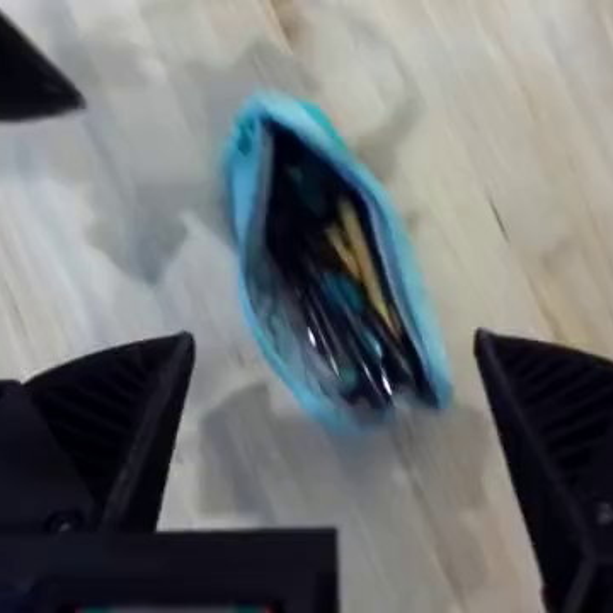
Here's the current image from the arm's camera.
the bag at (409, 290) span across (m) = 0.102
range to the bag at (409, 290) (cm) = 36.7
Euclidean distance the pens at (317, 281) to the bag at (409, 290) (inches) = 2.6
